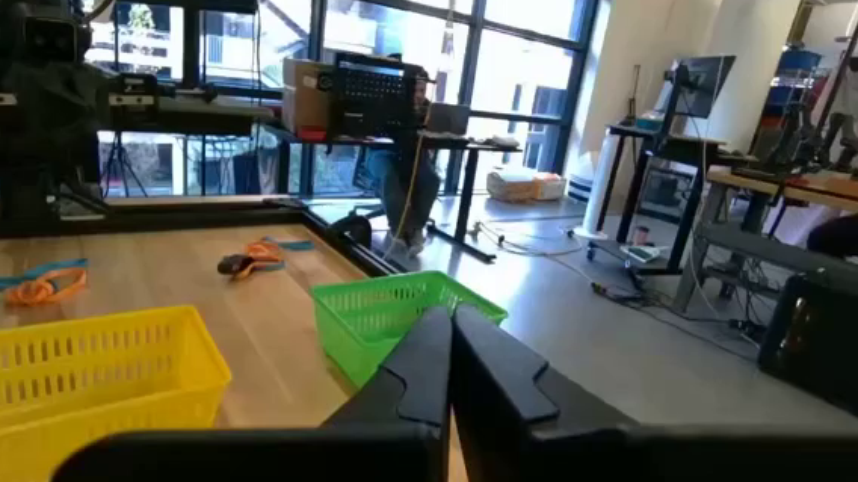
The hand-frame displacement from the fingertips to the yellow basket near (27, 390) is 26.8 cm left, 15.5 cm down and 17.5 cm forward.
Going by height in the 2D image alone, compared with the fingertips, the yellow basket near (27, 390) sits lower.
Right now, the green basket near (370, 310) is 37.2 cm from the gripper tips.
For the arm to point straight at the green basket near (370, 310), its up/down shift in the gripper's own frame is 17.5 cm down.
